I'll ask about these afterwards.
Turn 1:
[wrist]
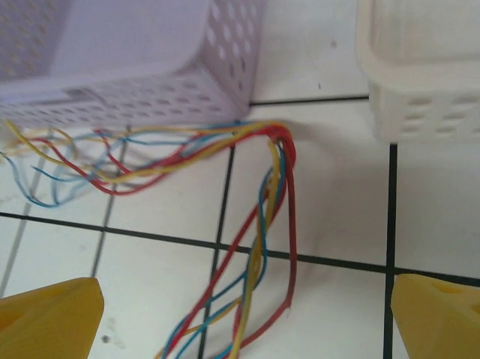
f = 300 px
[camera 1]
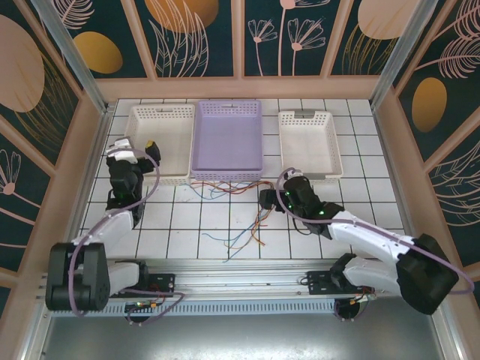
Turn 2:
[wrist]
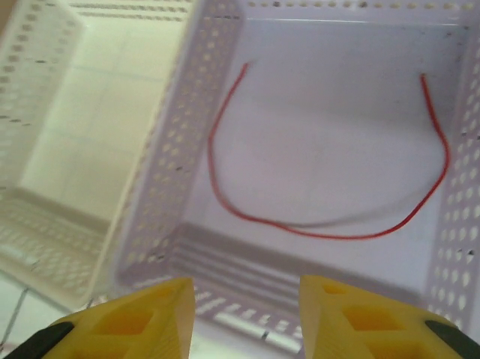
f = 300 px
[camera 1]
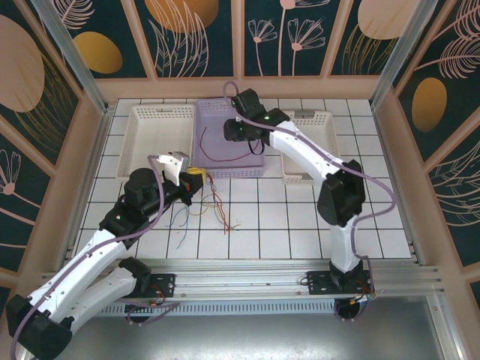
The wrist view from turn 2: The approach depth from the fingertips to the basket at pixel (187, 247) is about 183mm.
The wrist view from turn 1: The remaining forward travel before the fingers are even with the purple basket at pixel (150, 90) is 111mm.
